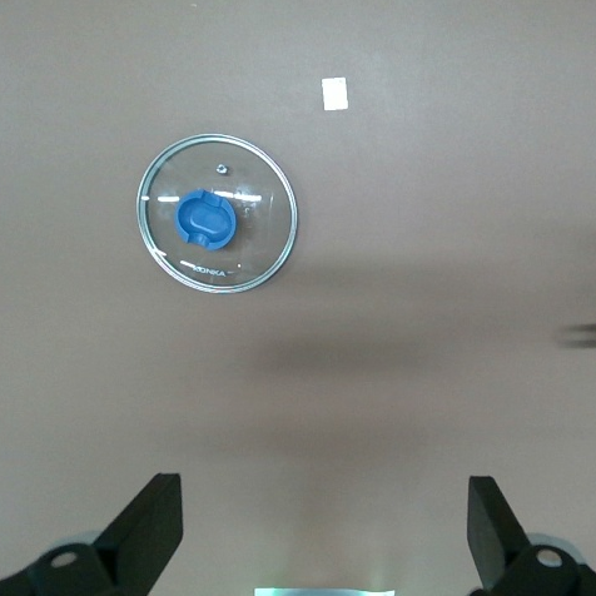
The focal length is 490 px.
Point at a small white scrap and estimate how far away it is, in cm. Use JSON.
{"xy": [336, 98], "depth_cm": 50.1}
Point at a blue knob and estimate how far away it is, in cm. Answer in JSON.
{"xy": [205, 219], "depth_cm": 48.6}
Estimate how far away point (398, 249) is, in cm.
54.4
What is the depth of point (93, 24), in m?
0.48
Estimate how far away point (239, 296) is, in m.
0.55
